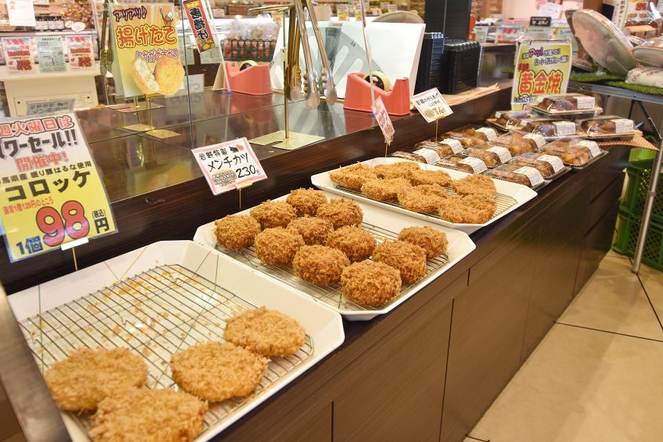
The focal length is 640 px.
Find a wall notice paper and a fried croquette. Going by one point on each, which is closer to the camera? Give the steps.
Wall notice paper: at (42, 183), depth ≈ 69.1 cm
Fried croquette: at (93, 377), depth ≈ 59.1 cm
Depths: 59.1 < 69.1
Answer: fried croquette
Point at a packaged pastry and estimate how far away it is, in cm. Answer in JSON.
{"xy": [573, 151], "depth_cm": 127.5}
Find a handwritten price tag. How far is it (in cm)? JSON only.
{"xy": [229, 165], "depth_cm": 90.9}
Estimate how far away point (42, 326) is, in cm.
69.6
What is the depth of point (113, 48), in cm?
105.7
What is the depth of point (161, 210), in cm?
86.7
